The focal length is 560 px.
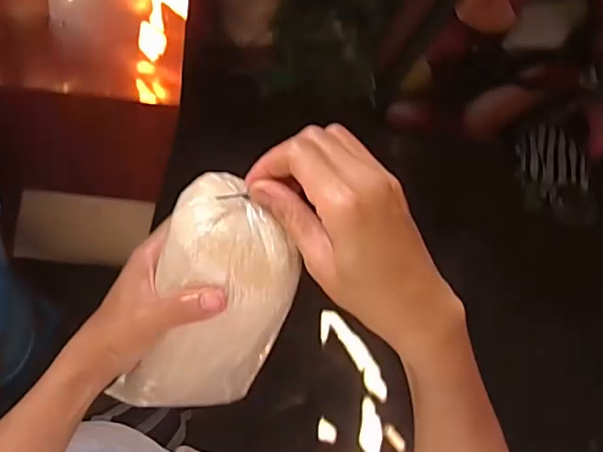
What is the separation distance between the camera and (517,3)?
3.957ft

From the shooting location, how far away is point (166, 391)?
391 millimetres

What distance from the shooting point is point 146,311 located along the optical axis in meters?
0.324

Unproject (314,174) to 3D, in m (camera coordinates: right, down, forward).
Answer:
(0.007, -0.027, 0.295)

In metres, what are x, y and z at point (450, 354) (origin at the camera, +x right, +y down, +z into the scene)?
(0.089, 0.074, 0.315)

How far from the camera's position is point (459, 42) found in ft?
4.484

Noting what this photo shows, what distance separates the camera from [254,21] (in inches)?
54.27

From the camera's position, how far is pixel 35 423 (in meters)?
0.331

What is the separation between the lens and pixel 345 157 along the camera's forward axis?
305 mm

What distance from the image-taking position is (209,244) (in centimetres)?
31.1

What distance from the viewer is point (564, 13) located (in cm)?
125.9
